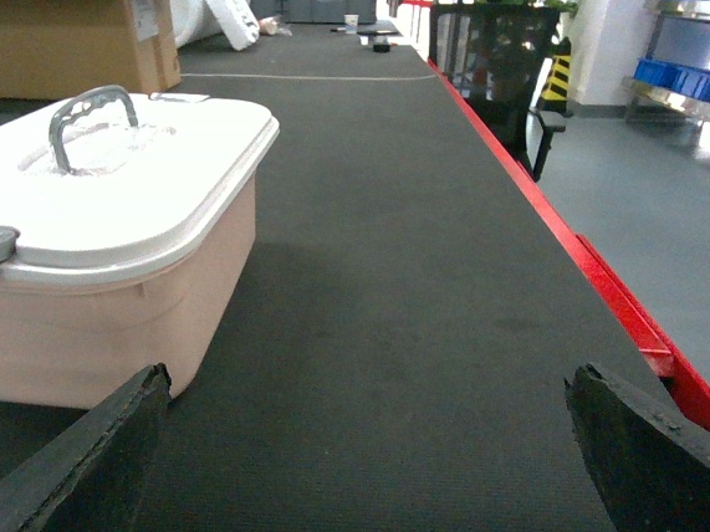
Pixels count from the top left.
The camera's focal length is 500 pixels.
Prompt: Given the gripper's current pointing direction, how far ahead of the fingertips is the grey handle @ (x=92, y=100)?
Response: 320 mm

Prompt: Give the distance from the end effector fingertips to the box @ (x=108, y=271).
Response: 203 mm

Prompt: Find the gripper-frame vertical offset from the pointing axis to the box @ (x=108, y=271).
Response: Down: 63 mm

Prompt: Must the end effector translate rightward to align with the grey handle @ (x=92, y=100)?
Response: No

